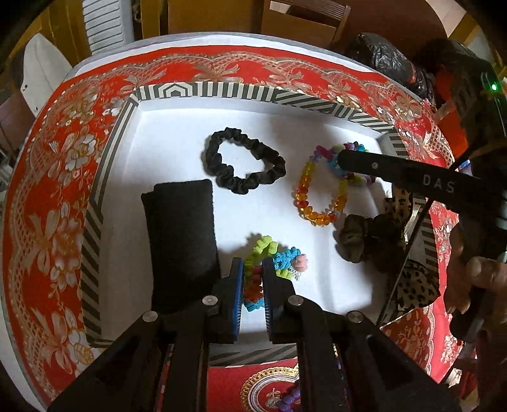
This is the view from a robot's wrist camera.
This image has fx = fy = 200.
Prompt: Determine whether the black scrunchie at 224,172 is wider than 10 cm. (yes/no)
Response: No.

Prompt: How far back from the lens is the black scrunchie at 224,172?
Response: Depth: 16 cm.

